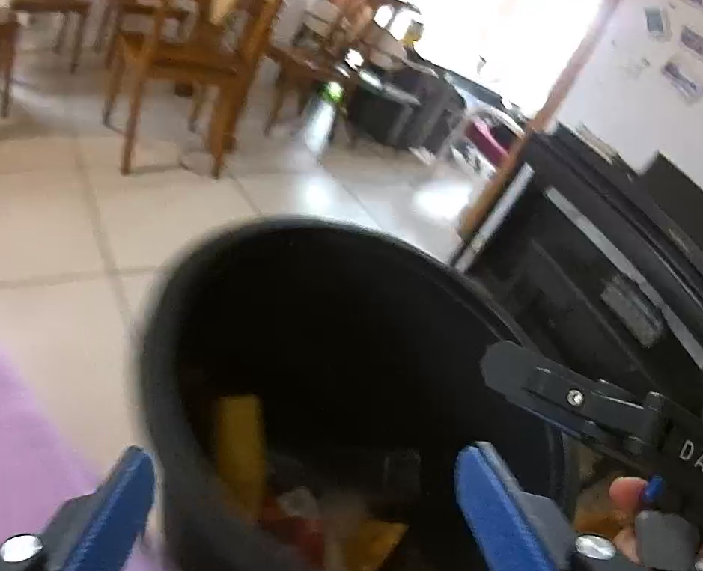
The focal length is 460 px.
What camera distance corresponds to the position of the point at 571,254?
1.687m

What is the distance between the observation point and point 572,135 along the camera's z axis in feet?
5.018

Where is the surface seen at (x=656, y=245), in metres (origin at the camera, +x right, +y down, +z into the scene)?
(1.022, -0.163, 1.304)

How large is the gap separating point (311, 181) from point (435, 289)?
183.0cm

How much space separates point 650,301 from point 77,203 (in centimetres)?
194.5

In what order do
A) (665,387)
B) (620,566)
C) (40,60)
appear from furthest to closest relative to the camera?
(40,60), (665,387), (620,566)

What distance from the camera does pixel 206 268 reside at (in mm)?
240

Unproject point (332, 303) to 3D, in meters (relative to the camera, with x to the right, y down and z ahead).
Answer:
(-0.013, 0.013, 0.332)

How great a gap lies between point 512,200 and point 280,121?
4.602ft

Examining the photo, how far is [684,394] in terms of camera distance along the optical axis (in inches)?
52.31

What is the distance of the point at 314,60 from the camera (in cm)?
242.1

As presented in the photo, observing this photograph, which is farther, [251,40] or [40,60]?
[40,60]

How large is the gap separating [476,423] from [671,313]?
1.487 meters

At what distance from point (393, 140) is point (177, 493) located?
2945 millimetres

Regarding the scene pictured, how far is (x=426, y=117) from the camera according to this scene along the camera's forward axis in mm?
2893

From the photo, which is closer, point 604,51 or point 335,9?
point 604,51

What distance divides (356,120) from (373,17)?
0.705m

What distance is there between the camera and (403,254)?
33.1 cm

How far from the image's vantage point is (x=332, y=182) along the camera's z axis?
219.0 cm

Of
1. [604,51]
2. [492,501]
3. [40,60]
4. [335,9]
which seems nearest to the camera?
[492,501]

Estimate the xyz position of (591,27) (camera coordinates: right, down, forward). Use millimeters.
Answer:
(1135, -1223, 1702)

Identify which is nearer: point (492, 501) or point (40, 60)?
point (492, 501)

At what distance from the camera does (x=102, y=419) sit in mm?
832
